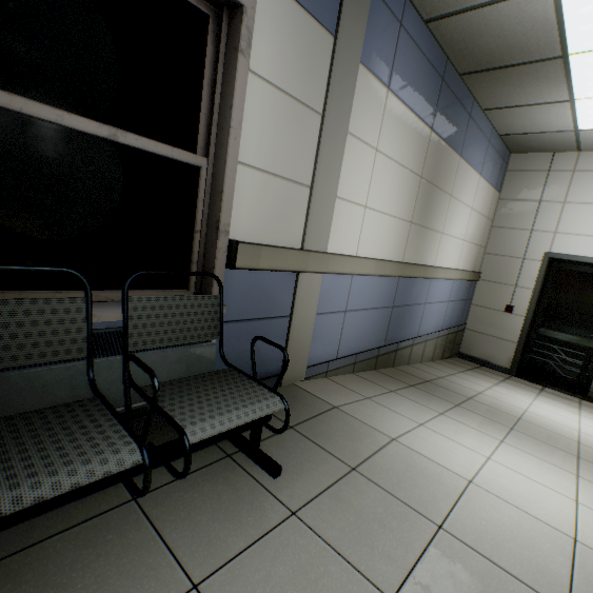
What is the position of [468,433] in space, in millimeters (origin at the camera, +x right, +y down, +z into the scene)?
(1407, 1120, 2684)

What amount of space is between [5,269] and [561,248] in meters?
7.00

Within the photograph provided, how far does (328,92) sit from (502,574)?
288 centimetres

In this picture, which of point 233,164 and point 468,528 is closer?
point 468,528

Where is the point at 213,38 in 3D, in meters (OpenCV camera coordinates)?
(-0.46, -1.44, 1.94)

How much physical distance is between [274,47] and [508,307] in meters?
5.88

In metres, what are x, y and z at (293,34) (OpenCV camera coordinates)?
(-0.01, -1.61, 2.12)

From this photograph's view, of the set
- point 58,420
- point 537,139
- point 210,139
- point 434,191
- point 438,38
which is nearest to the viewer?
point 58,420

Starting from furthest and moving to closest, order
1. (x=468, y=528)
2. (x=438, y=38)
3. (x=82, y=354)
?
(x=438, y=38), (x=468, y=528), (x=82, y=354)

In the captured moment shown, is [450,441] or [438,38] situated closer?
[450,441]

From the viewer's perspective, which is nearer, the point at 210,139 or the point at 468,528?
the point at 468,528

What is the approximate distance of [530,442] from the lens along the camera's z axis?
2801 mm

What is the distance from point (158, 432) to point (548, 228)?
21.6ft

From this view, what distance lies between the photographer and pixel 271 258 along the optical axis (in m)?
2.35

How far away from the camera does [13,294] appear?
151 cm

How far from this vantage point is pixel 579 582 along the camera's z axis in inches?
53.9

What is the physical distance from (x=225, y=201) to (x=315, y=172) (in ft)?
2.67

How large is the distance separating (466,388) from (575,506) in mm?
2356

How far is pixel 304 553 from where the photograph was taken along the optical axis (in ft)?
4.38

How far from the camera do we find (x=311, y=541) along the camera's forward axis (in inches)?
54.8

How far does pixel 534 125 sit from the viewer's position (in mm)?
4718

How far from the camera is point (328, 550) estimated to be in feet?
4.47

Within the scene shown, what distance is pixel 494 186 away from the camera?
5821mm
